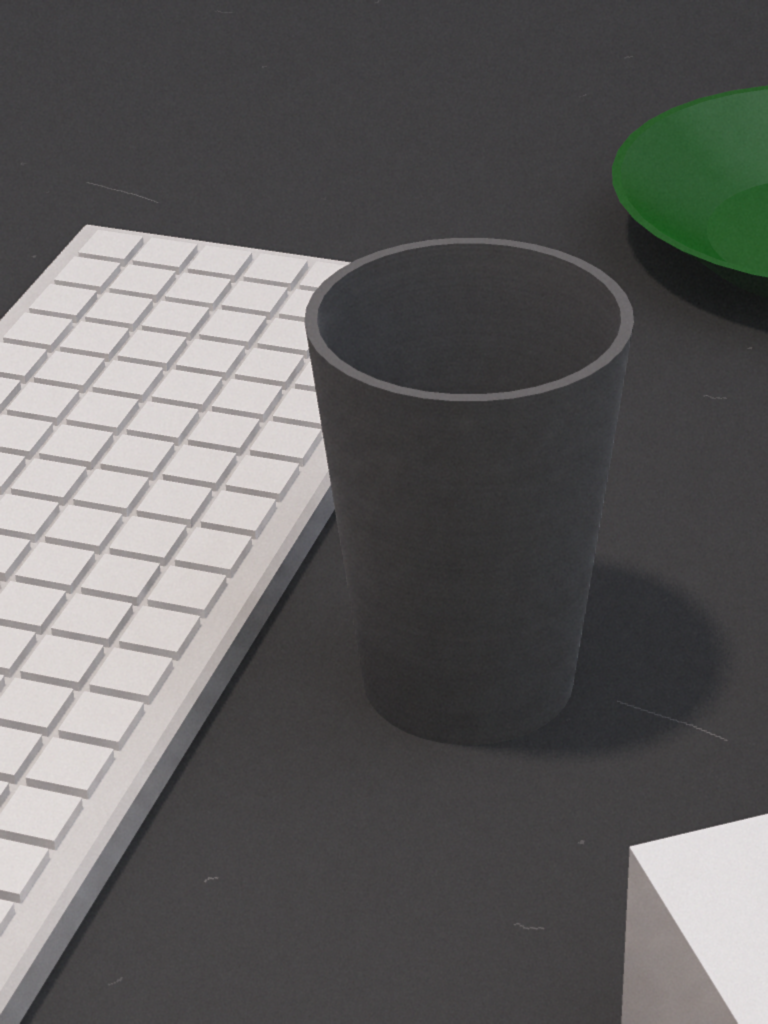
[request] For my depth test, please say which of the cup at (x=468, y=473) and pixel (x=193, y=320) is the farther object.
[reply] Pixel (x=193, y=320).
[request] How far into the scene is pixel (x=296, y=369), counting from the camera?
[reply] 78.4 cm.
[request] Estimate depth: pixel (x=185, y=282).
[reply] 82.7 cm.
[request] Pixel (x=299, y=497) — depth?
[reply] 73.0 cm.
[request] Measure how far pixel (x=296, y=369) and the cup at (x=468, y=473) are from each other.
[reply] 19.0 cm.
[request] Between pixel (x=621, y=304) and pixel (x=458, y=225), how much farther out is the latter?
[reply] 26.8 cm.
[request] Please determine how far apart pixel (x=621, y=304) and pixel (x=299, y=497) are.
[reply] 14.0 cm.
